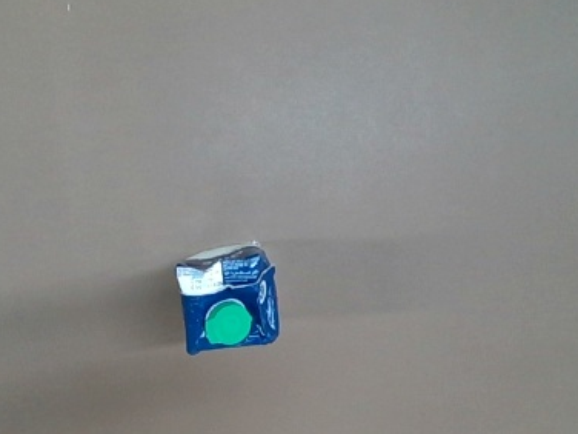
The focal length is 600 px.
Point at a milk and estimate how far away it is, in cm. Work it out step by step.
Location: (229, 307)
Endpoints: (181, 304), (276, 290)
Size in pixels = √((276 - 181)² + (304 - 290)²) = 96 px
Physical size ≈ 7.3 cm
Distance = focal length · physical size / size in pixels = 600 · 7.3 / 96 = 45.6 cm
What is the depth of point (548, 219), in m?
0.619
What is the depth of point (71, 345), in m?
0.635
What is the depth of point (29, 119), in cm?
60.7
